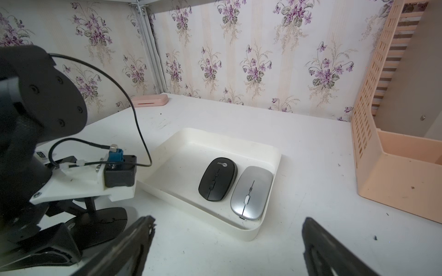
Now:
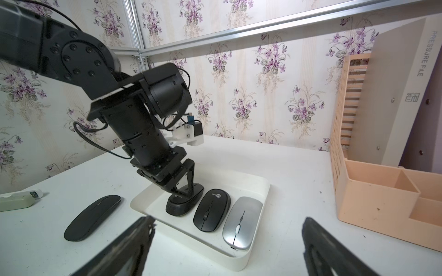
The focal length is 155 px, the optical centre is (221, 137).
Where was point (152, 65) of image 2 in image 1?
[153, 17]
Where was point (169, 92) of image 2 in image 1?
moved
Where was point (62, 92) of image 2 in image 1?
[53, 45]
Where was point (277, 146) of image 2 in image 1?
[291, 115]
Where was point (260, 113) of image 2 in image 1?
[275, 76]
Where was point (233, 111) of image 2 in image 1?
[244, 74]
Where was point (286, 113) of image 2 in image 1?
[306, 77]
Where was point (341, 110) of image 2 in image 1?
[378, 74]
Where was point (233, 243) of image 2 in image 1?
[242, 213]
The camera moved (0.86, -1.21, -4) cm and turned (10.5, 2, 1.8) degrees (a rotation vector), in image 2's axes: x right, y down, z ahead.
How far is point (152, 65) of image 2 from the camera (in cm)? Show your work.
In image 1: (153, 17)
Lens distortion: small, but non-square pixels can throw off triangulation
Estimated depth ≈ 81.7 cm
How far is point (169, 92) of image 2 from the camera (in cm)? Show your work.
In image 1: it moved, so can't triangulate
Estimated depth ≈ 24.4 cm
